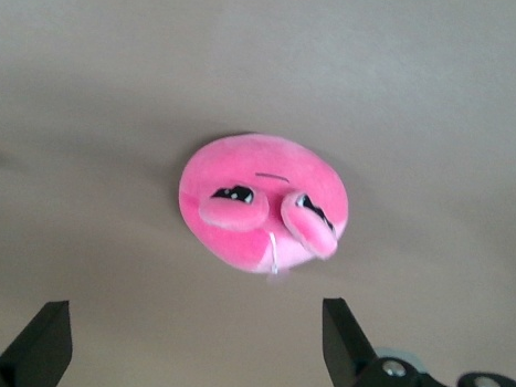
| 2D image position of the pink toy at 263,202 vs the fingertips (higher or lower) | Higher. |
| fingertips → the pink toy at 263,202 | 22 centimeters. |
